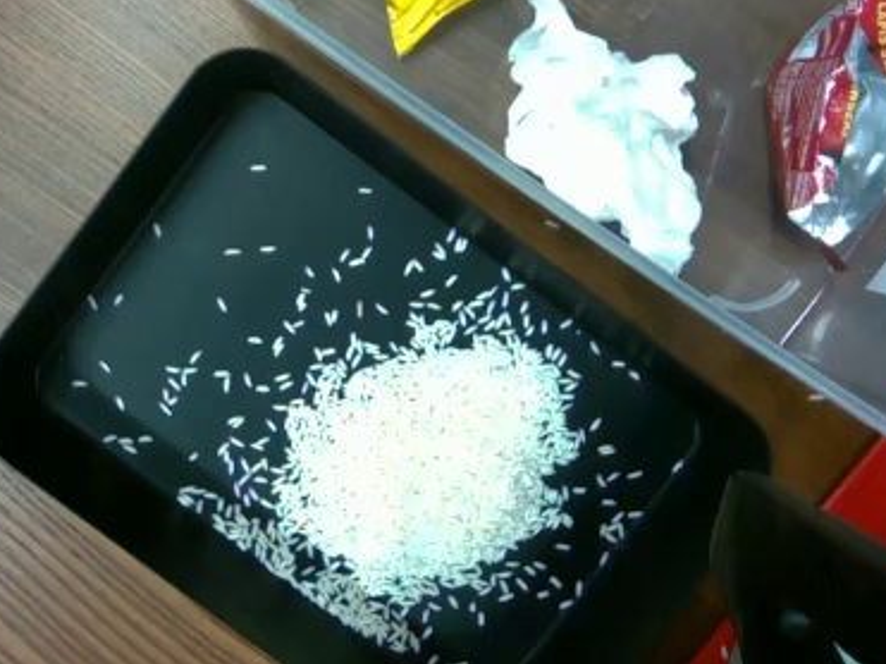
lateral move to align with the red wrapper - Right by 7.2 inches.
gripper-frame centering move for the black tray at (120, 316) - Left by 3.9 inches, down by 4.1 inches.
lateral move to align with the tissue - Right by 3.8 inches.
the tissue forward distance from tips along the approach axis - 8.6 inches.
